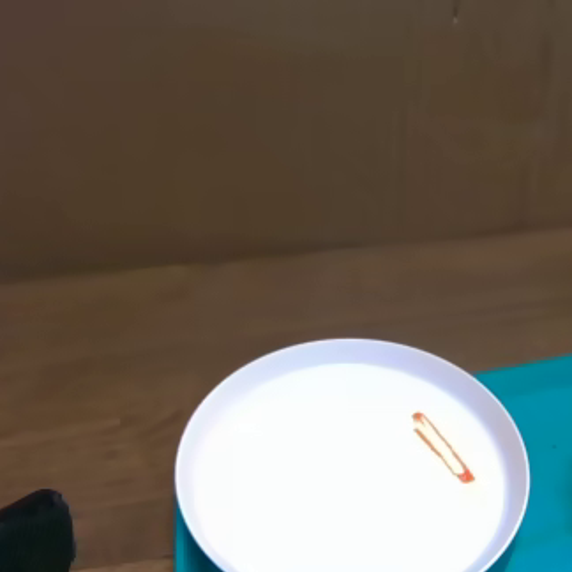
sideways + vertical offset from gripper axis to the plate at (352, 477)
0.2 centimetres right / 14.9 centimetres down
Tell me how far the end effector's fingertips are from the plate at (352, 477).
23.4 centimetres
